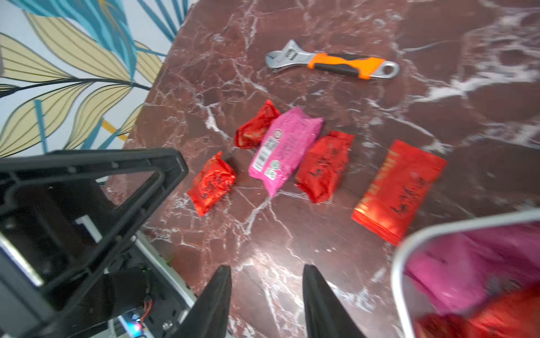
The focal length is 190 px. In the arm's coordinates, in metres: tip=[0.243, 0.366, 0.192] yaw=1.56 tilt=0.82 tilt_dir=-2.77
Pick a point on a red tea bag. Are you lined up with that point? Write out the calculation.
Red tea bag: at (321, 168)
Where the gripper would land, going straight down: (315, 244)
Offset right in the image ≈ 0.018 m
Offset up in the image ≈ 0.087 m
Image right, in the arm's axes = (cos(yaw), sin(yaw)) = (cos(1.56), sin(1.56)) = (0.011, 1.000)
Image up, in the arm's axes = (-sin(yaw), cos(yaw)) = (-1.000, 0.011)
Move = offset right * image right + offset up * image up = 0.018 * (0.011, 1.000) + 0.087 * (-1.000, 0.011) = (-0.087, 0.019) m
Target = tip + move = (0.243, 0.366) + (-0.087, 0.019) = (0.156, 0.385) m
Distance to move = sqrt((-0.087)^2 + 0.019^2) = 0.089 m
Lined up (within 0.02 m)? 0.089 >= 0.02, so no
